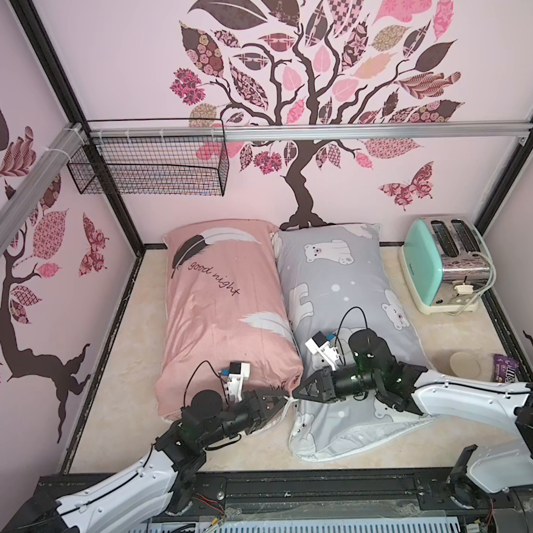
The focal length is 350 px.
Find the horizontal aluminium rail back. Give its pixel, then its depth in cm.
(163, 131), 92.7 cm
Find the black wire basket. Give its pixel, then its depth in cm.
(155, 160), 97.8 cm
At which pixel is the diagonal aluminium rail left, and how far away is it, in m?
(69, 141), 0.846 m
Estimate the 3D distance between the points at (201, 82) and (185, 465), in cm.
84.8
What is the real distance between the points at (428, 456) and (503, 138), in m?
0.894
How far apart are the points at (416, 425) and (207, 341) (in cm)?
53.9
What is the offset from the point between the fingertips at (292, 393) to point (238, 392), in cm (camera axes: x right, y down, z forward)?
-11.4, -0.9, -1.8
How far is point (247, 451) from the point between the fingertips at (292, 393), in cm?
19.4
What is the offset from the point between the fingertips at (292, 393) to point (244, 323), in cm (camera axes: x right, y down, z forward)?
-11.8, -13.6, 10.6
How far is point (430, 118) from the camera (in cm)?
95.2
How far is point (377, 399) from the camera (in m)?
0.650
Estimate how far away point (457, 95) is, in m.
0.904
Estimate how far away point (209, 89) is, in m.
0.876
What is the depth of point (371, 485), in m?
0.772
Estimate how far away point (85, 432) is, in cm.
83.4
